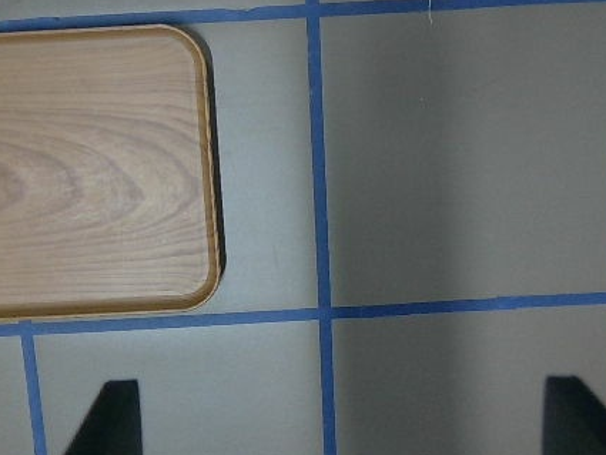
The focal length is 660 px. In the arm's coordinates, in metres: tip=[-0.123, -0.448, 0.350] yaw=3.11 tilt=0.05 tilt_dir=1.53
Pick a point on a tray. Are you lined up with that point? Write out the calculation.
Tray: at (17, 174)
Where the gripper would land: (302, 157)
Offset right in the image ~ -0.222 m
Offset up in the image ~ -0.011 m
Image right, in the arm's axes = (cos(yaw), sin(yaw)) = (cos(3.11), sin(3.11)) = (-1.000, 0.032)
Image up, in the arm's axes = (-sin(yaw), cos(yaw)) = (-0.032, -1.000)
Move = offset right * image right + offset up * image up = -0.222 * (-1.000, 0.032) + (-0.011) * (-0.032, -1.000) = (0.222, 0.004) m
Goal = tip + move = (-0.123, -0.448) + (0.222, 0.004) = (0.099, -0.444) m
Length of the move = sqrt(0.222**2 + 0.004**2) = 0.222 m
Lined up (within 0.02 m)? 0.222 >= 0.02, so no
